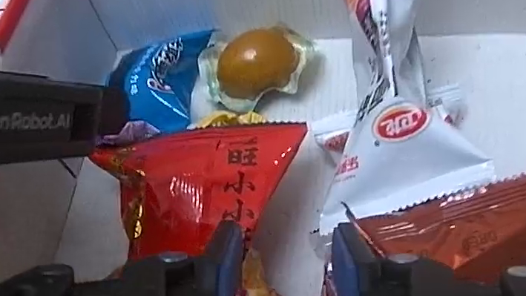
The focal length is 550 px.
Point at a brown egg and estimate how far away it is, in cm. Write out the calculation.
Position in the image: (260, 60)
Edges: (217, 77), (294, 48)
Span in the image = √((294 − 217)² + (77 − 48)²) = 82 px
Real span ≈ 4.6 cm
Distance = focal length × real span ÷ span in the image = 550 × 4.6 ÷ 82 = 30.9 cm
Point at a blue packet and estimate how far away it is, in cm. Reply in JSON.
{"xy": [157, 77], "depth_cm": 29.2}
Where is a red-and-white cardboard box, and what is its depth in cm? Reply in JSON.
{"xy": [515, 20], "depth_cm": 30.2}
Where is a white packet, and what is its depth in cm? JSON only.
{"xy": [404, 157], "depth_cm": 19.9}
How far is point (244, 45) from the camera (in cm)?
30.4
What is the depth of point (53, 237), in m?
0.275
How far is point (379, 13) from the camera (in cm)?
21.5
